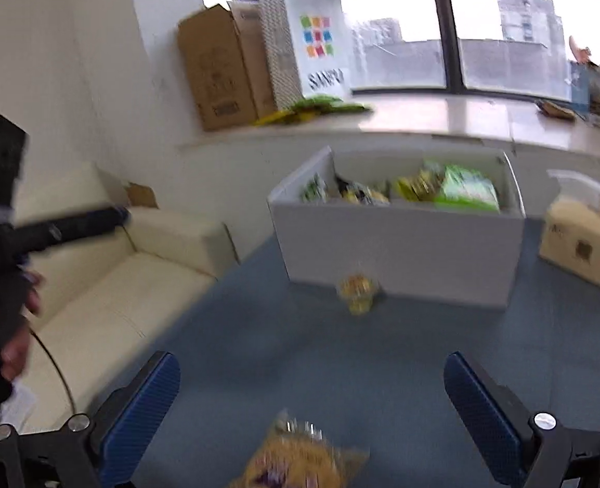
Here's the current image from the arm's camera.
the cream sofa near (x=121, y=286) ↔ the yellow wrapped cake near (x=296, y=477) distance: 105.5 centimetres.
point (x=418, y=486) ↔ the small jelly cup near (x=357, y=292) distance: 21.2 centimetres.
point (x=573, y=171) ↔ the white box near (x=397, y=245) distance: 35.6 centimetres.
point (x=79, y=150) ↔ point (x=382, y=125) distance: 123.9 centimetres.
